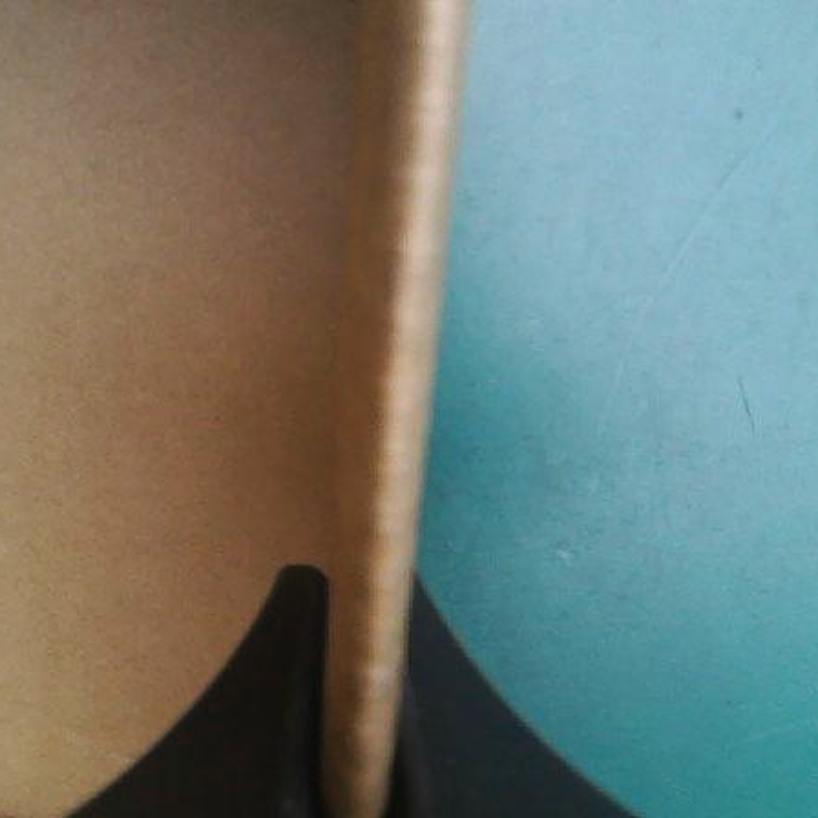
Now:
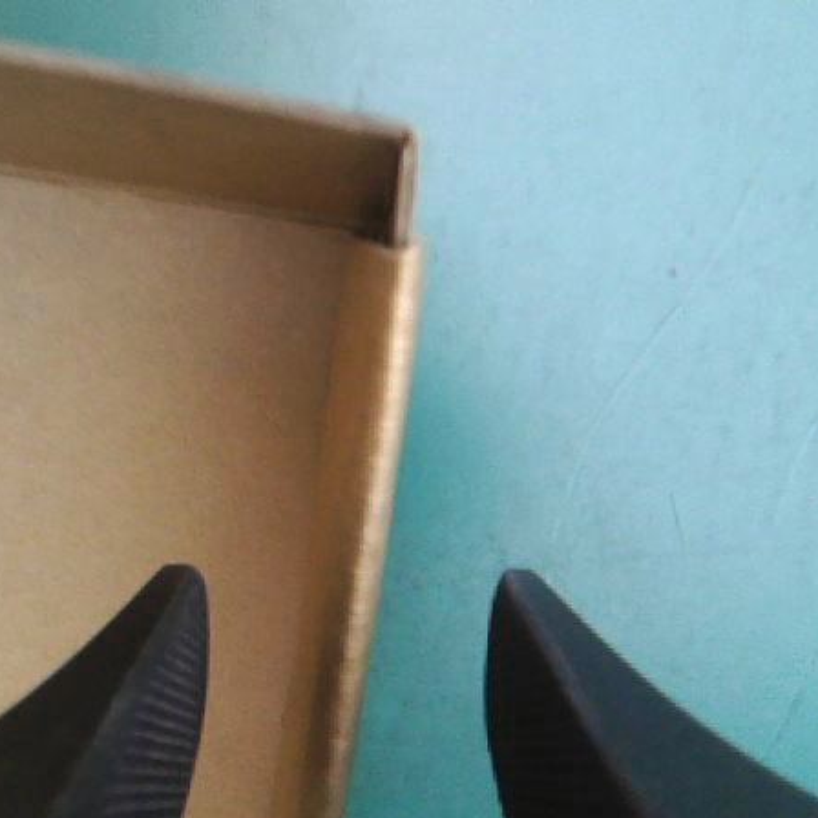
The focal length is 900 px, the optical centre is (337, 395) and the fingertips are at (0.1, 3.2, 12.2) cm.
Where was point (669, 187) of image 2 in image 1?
[732, 13]
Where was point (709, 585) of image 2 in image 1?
[786, 481]
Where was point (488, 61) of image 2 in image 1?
out of view
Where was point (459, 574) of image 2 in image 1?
[490, 479]
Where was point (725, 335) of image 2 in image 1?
[804, 186]
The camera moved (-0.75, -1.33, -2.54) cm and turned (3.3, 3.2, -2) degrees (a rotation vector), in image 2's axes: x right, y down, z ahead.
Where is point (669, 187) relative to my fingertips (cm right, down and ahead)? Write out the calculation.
Same point in image 1: (732, 13)
Lens distortion: small
With the camera's turn undone = (732, 13) rotated by (-3.3, -3.2, 2) degrees = (677, 93)
Parallax in y = 93 - 187 = -94 px
Pixels from centre = 93 - 395 = -302 px
Depth = (focal length · move down - pixels from centre · move ahead) / parallax = (900 · (-1.33) - (-302) · (-2.54)) / (-94) = (-1197 - 767.08) / (-94) = -1964.08 / (-94) = 20.9 cm
Right of the camera = (x - centre x) · depth / focal length = (669 - 337) · 20.9 / 900 = 7.7 cm
Down from the camera = (y - centre y) · depth / focal length = (187 - 395) · 20.9 / 900 = -4.8 cm
Offset = (right, down, depth) - fingertips = (7.7, -4.8, 20.9) - (0.1, 3.2, 12.2) = (7.6, -8.0, 8.7) cm
Would the fingertips close on that exact spot? no
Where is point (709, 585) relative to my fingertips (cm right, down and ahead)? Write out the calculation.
Same point in image 1: (786, 481)
Lens distortion: small
With the camera's turn undone = (786, 481) rotated by (-3.3, -3.2, 2) degrees = (724, 545)
Parallax in y = 545 - 585 = -40 px
Pixels from centre = 545 - 395 = 150 px
Depth = (focal length · move down - pixels from centre · move ahead) / parallax = (900 · (-1.33) - 150 · (-2.54)) / (-40) = (-1197 - (-381)) / (-40) = -816 / (-40) = 20.4 cm
Right of the camera = (x - centre x) · depth / focal length = (709 - 337) · 20.4 / 900 = 8.4 cm
Down from the camera = (y - centre y) · depth / focal length = (585 - 395) · 20.4 / 900 = 4.3 cm
Offset = (right, down, depth) - fingertips = (8.4, 4.3, 20.4) - (0.1, 3.2, 12.2) = (8.3, 1.1, 8.2) cm
Would the fingertips close on that exact spot? no
